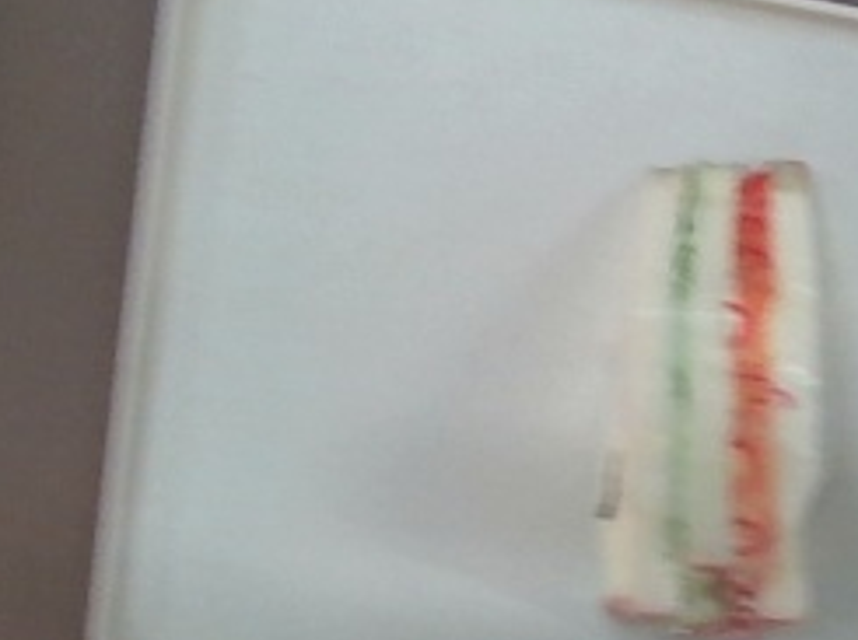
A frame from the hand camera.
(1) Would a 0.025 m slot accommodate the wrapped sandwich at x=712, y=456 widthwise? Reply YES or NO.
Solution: NO
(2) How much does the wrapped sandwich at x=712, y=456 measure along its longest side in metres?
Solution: 0.141
